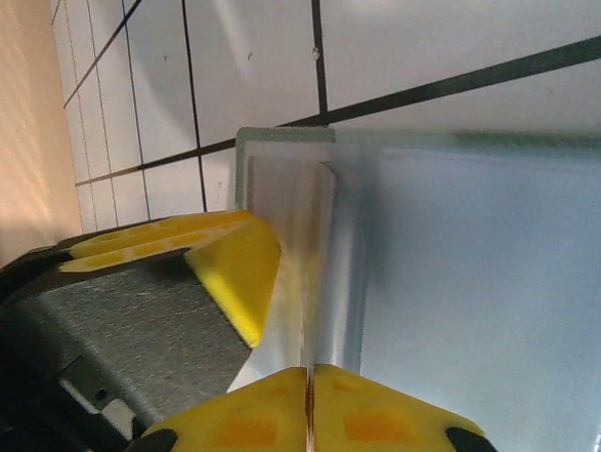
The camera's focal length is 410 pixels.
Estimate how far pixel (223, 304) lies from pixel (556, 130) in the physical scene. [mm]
87 mm

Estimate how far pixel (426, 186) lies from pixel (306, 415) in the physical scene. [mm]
62 mm

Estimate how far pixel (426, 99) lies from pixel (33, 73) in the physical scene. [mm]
655 mm

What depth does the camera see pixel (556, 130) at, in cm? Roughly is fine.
8 cm

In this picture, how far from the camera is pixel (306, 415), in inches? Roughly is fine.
3 in

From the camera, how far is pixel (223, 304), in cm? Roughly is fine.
11 cm

